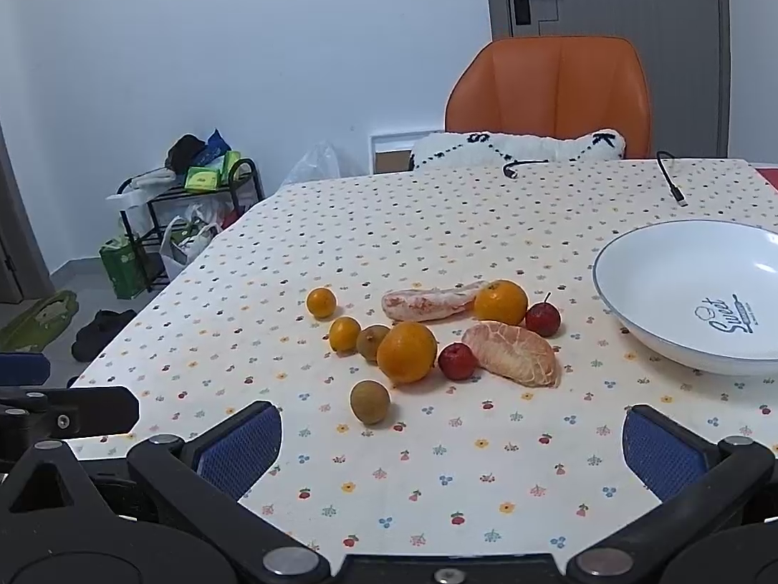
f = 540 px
Which side edge, left or right, could the white dish near (722, 296) reach with the shorter sideways trip?
right
Relative to the white dish near (722, 296), is steering to the right a move toward or away from it?
toward
